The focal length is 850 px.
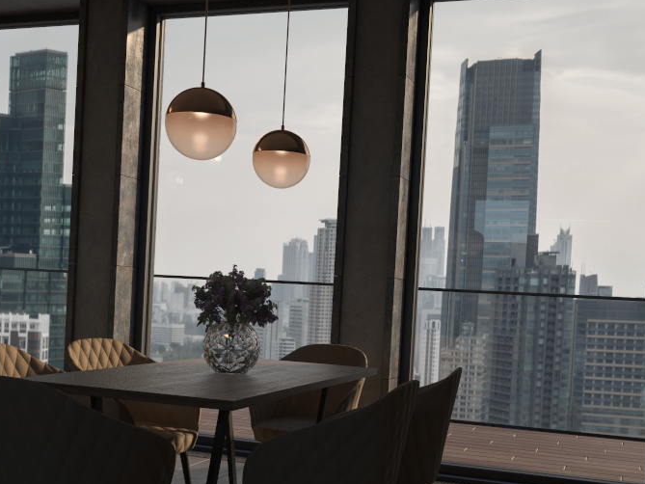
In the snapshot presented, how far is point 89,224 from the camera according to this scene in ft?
19.1

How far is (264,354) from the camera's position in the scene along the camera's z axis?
5598 millimetres

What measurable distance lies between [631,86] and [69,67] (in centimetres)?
384

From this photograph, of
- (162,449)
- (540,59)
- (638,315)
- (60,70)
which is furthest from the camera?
(60,70)

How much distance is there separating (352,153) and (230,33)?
1.33 m

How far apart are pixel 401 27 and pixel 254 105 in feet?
3.82

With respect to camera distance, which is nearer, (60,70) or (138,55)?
(138,55)

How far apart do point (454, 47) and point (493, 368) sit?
1973 millimetres

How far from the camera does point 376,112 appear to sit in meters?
5.18

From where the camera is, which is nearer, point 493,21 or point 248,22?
point 493,21

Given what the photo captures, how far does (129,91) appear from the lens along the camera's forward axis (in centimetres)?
581

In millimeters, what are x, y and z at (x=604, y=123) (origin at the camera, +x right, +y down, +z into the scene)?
(1633, -678, 4985)

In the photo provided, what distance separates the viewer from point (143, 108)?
5.97 metres

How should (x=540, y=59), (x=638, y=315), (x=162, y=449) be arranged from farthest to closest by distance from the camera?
1. (x=540, y=59)
2. (x=638, y=315)
3. (x=162, y=449)

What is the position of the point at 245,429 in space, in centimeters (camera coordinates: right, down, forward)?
(-52, 125, 560)

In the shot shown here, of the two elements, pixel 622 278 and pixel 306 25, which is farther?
pixel 306 25

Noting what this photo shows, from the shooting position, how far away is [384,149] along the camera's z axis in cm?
515

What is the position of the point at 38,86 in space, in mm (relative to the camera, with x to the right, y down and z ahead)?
(-2072, -1126, 6362)

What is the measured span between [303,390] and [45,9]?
4.42 m

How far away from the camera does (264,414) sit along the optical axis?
160 inches

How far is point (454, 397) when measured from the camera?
3.16 m

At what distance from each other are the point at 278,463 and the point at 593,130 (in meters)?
3.36

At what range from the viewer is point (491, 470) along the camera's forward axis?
500 centimetres
